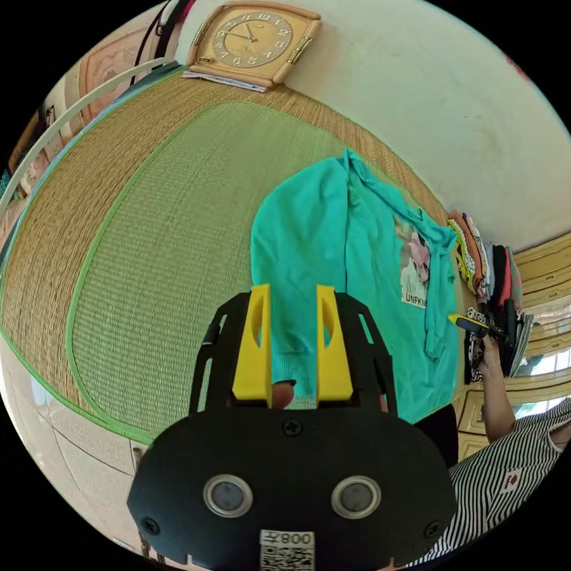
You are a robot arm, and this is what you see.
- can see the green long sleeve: yes
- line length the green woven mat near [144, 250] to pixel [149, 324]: 0.101 m
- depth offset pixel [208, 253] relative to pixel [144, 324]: 0.054 m
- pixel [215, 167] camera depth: 0.268 m
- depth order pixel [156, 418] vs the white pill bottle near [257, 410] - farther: white pill bottle not found
